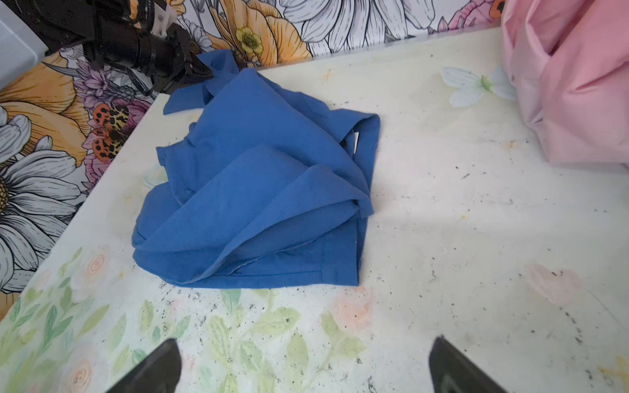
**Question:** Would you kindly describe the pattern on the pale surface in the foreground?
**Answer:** It has a faded pattern of green leaves and soft pink flowers.

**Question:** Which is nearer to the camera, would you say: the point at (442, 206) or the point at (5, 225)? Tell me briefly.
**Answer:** Pretty sure it's the point at (442, 206).

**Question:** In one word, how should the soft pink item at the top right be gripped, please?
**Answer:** Gently

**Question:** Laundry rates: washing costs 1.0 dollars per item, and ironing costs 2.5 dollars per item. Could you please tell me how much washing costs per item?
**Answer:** 1.0 dollars

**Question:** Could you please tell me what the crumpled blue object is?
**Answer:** A piece of cloth

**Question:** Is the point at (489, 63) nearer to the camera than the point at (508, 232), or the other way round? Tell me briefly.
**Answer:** Should be the point at (508, 232).

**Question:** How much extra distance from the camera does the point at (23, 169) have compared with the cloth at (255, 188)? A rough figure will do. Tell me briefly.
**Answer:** Just about 9 inches.

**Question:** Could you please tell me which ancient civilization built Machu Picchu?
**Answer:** The Inca

